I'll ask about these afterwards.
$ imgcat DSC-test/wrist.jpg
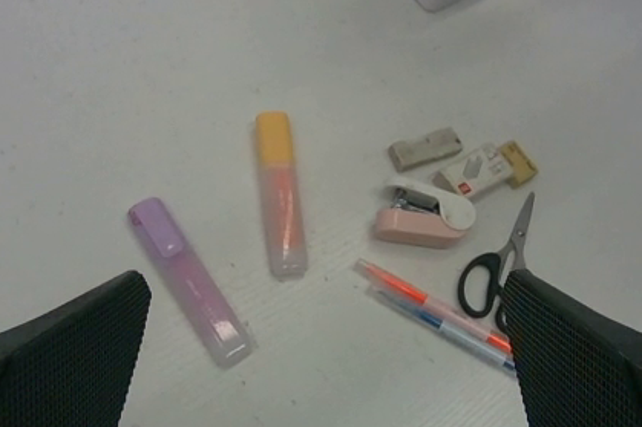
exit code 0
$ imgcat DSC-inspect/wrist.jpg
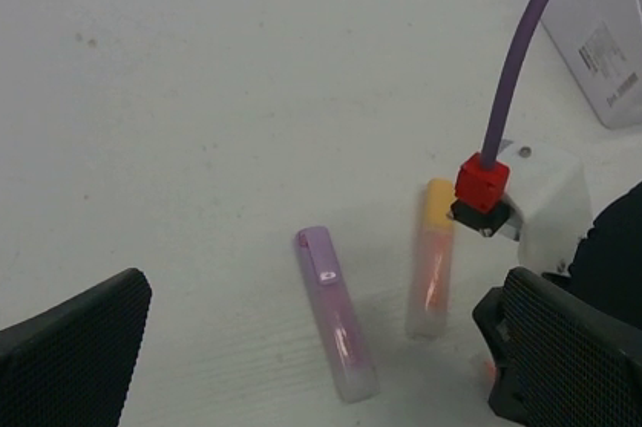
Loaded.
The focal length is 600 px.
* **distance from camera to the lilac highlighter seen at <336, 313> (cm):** 38.9
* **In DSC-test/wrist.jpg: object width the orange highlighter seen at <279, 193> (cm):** 2.6
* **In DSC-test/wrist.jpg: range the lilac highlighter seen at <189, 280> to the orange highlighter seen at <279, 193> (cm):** 8.2
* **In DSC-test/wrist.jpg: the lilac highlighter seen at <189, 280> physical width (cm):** 2.5
